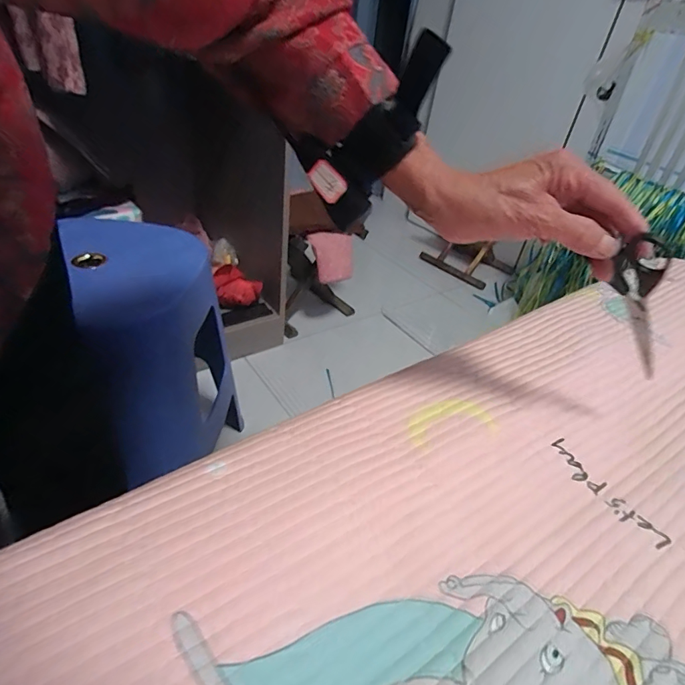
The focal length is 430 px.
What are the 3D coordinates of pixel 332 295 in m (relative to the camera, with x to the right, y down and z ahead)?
(-0.033, -0.161, 1.463)

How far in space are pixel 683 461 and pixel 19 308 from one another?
1.946 ft

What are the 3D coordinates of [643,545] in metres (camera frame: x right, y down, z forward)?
(0.221, 0.149, 0.313)

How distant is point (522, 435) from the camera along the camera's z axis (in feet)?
1.213

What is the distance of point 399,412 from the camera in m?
0.383

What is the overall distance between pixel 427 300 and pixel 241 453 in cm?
131.2

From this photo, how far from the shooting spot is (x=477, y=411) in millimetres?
384

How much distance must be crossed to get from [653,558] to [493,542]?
0.384 feet

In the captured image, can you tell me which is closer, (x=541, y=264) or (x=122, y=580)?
(x=122, y=580)

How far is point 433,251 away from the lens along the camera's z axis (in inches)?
74.42

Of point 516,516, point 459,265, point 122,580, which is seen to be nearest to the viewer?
point 122,580

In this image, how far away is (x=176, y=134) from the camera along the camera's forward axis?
1.236 m

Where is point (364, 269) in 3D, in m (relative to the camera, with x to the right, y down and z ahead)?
(0.091, -0.297, 1.732)

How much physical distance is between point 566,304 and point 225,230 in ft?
3.355

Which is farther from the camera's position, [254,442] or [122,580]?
[254,442]

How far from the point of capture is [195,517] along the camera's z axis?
285mm

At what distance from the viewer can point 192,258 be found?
0.693 metres

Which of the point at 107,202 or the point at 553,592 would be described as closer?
the point at 553,592

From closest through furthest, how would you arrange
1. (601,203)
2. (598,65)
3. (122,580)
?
1. (122,580)
2. (601,203)
3. (598,65)

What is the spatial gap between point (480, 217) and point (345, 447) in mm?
199

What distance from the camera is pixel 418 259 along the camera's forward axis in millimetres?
1838

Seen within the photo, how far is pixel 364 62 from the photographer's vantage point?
27.4 centimetres

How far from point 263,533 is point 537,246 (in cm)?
127.2
